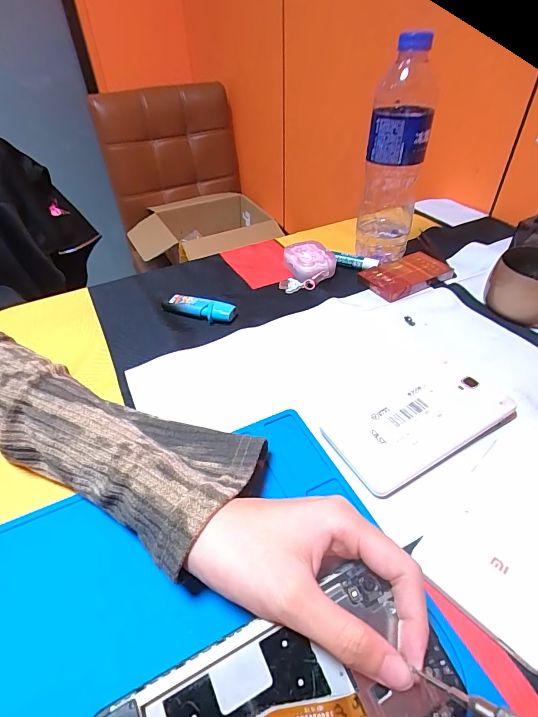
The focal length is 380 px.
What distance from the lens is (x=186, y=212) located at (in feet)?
3.913

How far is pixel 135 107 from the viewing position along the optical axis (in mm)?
1061

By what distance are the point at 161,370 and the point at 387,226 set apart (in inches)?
13.14

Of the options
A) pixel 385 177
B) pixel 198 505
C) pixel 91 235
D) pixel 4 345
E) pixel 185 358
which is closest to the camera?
pixel 198 505

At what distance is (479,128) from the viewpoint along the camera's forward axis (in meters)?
0.519

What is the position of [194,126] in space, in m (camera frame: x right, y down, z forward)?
(-0.227, -0.707, 1.166)

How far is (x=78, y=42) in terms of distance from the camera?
139.3 cm

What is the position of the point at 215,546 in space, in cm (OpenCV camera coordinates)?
(-2.6, 9.0, 18.4)

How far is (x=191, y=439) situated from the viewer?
278mm

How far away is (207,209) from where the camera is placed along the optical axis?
1.193 m

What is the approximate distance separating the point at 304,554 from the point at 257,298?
319 millimetres

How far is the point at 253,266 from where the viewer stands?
508 millimetres

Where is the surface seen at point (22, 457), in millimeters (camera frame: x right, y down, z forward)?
(-168, 67, 261)

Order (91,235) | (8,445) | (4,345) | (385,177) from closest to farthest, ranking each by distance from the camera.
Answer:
1. (8,445)
2. (4,345)
3. (385,177)
4. (91,235)

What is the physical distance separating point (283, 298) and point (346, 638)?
1.121 feet

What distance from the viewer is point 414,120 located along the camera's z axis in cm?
37.9

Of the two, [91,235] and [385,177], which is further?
[91,235]

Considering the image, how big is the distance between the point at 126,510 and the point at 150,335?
214 millimetres

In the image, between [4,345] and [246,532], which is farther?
[4,345]

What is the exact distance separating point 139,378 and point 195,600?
209mm

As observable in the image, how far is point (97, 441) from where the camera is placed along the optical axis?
22.9cm

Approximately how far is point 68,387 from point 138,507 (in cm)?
10.6

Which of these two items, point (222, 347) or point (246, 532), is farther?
point (222, 347)
